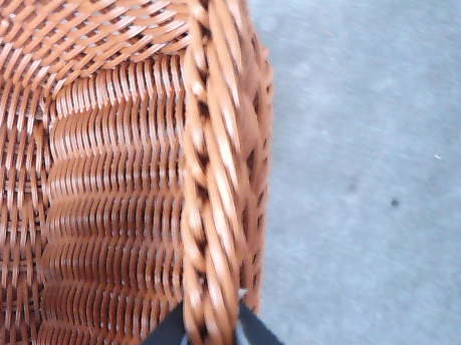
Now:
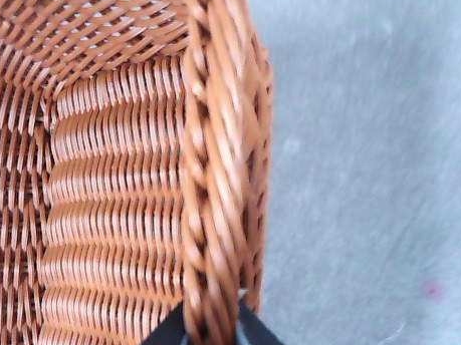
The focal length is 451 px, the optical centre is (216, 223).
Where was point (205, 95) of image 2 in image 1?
moved
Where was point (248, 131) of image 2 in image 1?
moved
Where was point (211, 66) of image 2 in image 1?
moved
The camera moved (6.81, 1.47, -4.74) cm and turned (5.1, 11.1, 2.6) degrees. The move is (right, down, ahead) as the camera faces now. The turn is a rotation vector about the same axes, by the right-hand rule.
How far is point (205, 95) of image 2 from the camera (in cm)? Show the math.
Same point in image 1: it moved, so can't triangulate
Depth by eye ≈ 11.1 cm
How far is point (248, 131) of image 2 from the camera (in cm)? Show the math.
Same point in image 1: it moved, so can't triangulate
Depth by eye ≈ 12.2 cm
